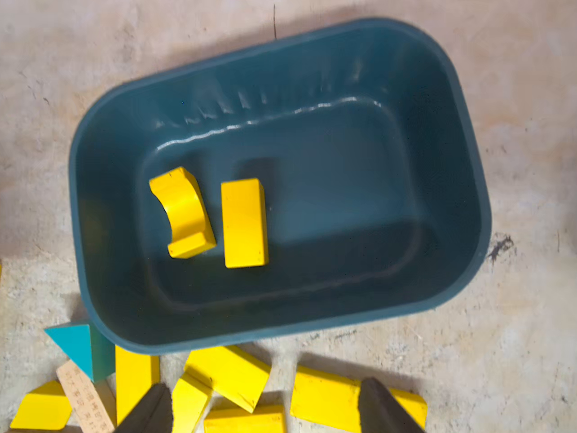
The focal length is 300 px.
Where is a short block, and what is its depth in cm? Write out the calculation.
Position in the image: (244, 221)
Edges: (241, 180), (247, 266)
Size in pixels = sqrt((247 - 241)^2 + (266 - 180)^2) = 86 px
True size ≈ 5.8 cm
Depth = focal length * true size / size in pixels = 300 * 5.8 / 86 = 20.2 cm
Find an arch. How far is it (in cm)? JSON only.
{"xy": [183, 212], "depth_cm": 23.3}
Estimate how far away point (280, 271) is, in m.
0.237
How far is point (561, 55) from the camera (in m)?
0.231
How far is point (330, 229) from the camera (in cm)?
23.6
